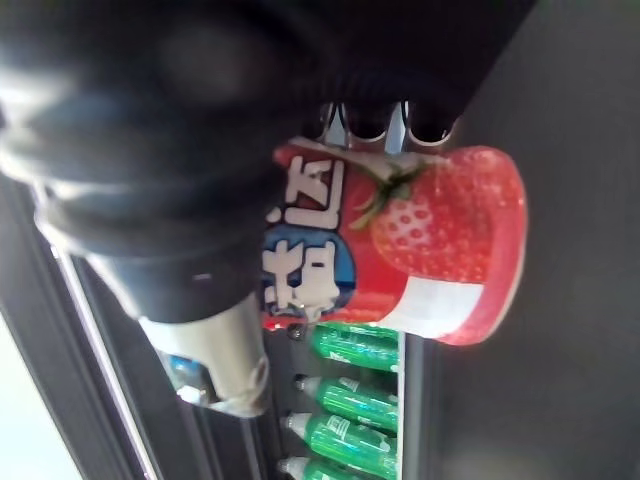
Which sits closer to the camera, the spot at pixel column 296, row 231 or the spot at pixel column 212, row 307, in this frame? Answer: spot at pixel column 212, row 307
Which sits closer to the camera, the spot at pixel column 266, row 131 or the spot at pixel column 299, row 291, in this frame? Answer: spot at pixel column 266, row 131
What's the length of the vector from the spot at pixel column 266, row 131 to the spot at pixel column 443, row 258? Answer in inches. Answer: 2.5
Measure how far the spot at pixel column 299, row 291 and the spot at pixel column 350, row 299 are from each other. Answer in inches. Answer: 0.6
